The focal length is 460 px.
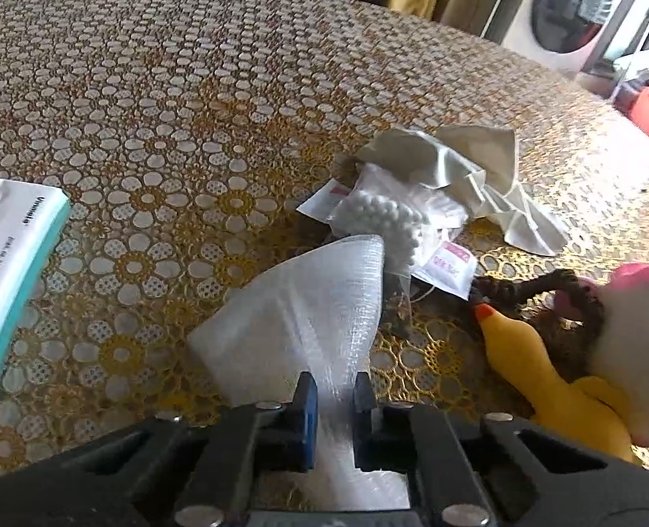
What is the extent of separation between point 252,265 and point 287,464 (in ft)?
0.436

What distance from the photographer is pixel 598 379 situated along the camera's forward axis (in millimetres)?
174

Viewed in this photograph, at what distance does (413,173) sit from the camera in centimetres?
24.7

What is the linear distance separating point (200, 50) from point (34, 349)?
26.3 cm

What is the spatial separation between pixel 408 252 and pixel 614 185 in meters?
0.288

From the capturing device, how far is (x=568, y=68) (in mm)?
1687

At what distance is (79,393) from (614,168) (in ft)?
1.536

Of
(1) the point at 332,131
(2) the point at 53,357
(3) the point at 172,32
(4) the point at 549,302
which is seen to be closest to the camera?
(2) the point at 53,357

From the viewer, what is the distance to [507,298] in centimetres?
22.2

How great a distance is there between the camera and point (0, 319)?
0.145 metres

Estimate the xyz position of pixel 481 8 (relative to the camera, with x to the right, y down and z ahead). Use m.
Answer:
(0.524, -0.864, 1.288)

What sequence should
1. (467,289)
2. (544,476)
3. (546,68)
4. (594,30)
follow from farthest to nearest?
(594,30)
(546,68)
(467,289)
(544,476)

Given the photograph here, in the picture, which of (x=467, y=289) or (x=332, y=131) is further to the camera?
(x=332, y=131)

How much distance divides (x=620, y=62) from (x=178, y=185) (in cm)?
251.6

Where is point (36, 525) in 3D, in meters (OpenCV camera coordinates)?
(-0.041, 0.036, 0.046)

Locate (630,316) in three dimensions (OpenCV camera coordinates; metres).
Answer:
(0.143, 0.024, 0.177)

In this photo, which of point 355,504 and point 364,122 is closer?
point 355,504

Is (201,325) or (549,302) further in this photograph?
(549,302)

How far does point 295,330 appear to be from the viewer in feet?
0.455

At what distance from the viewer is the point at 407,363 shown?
7.76 inches

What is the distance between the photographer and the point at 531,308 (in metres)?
0.235

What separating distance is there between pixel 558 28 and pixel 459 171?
1.761 m

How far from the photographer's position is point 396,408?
9.9cm
